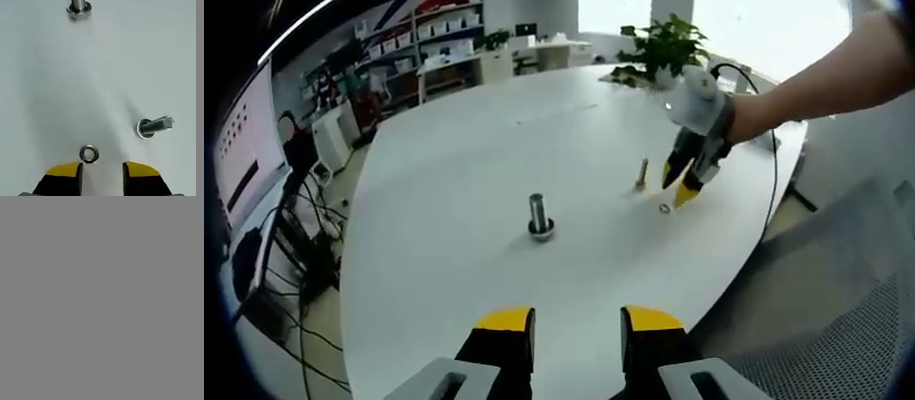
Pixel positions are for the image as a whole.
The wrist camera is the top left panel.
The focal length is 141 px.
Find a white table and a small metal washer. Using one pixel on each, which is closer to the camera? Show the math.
White table: pixel (194, 41), depth ≈ 17.6 cm
Small metal washer: pixel (88, 154), depth ≈ 13.6 cm
Depths: 13.6 < 17.6
Closer: small metal washer
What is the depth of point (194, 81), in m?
0.156
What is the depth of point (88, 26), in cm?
18.3
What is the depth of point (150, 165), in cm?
13.1
